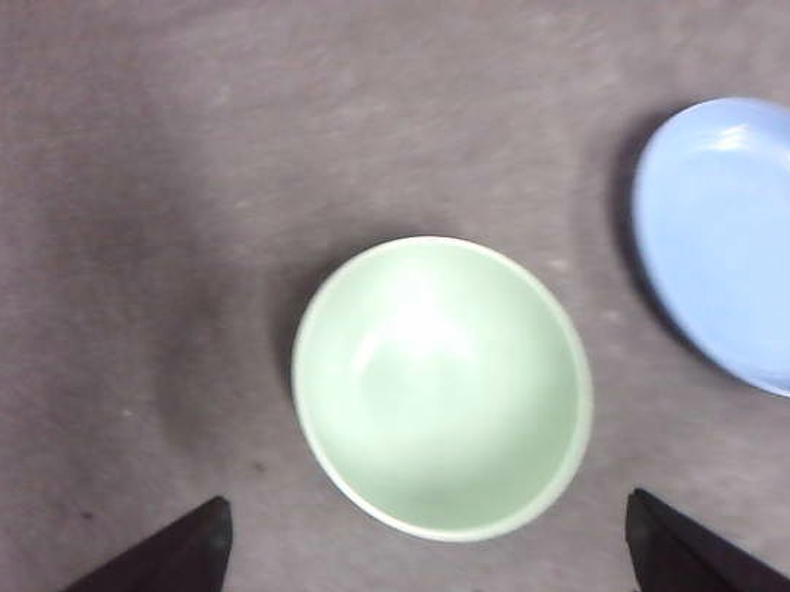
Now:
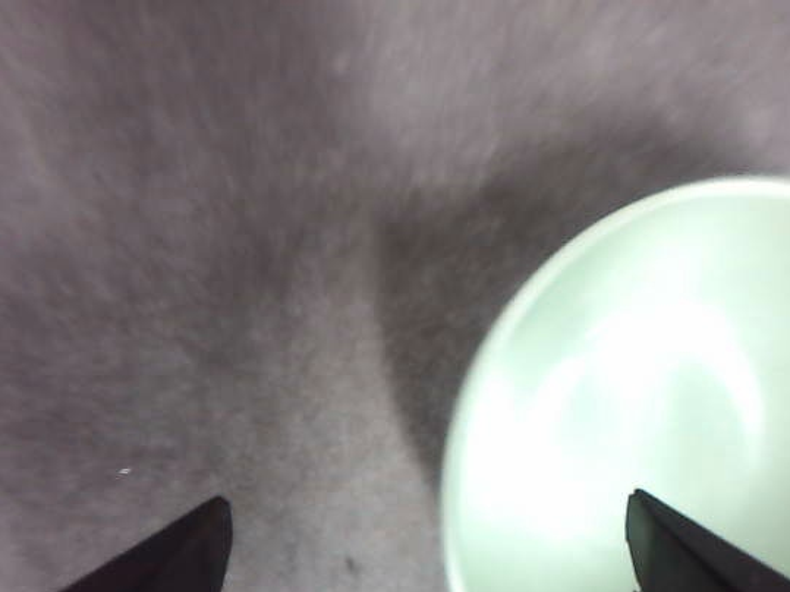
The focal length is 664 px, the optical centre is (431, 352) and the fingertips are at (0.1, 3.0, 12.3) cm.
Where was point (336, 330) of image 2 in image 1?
[245, 335]
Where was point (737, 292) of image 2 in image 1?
[453, 301]
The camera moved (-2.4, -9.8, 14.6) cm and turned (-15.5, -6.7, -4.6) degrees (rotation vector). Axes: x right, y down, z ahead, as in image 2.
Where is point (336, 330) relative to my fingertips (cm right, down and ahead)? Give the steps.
Same point in image 1: (245, 335)
Lens distortion: small
With the camera's turn undone = (245, 335) rotated by (15.5, 6.7, 4.6) degrees = (329, 140)
Parallax in y = 140 - 330 = -190 px
Pixels from centre = 140 - 352 = -212 px
Depth = (focal length · move down - pixels from centre · move ahead) / parallax = (664 · (-9.8) - (-212) · 14.6) / (-190) = (-6507.2 - (-3095.2)) / (-190) = -3412 / (-190) = 18.0 cm
Right of the camera = (x - centre x) · depth / focal length = (336 - 431) · 18.0 / 664 = -2.6 cm
Down from the camera = (y - centre y) · depth / focal length = (330 - 352) · 18.0 / 664 = -0.6 cm
From the fingertips = (right, down, depth) - fingertips = (-2.6, -0.6, 18.0) - (0.1, 3.0, 12.3) = (-2.7, -3.6, 5.7) cm
Would the fingertips close on that exact spot? no
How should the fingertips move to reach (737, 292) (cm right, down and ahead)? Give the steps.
Same point in image 1: (453, 301)
Lens distortion: small
With the camera's turn undone = (453, 301) rotated by (15.5, 6.7, 4.6) degrees = (547, 115)
Parallax in x = 547 - 737 = -190 px
Pixels from centre = 547 - 431 = 116 px
Depth = (focal length · move right - pixels from centre · move ahead) / parallax = (664 · (-2.4) - 116 · 14.6) / (-190) = (-1593.6 - 1693.6) / (-190) = -3287.2 / (-190) = 17.3 cm
Right of the camera = (x - centre x) · depth / focal length = (737 - 431) · 17.3 / 664 = 8.0 cm
Down from the camera = (y - centre y) · depth / focal length = (292 - 352) · 17.3 / 664 = -1.6 cm
From the fingertips = (right, down, depth) - fingertips = (8.0, -1.6, 17.3) - (0.1, 3.0, 12.3) = (7.9, -4.6, 5.0) cm
Would the fingertips close on that exact spot? no
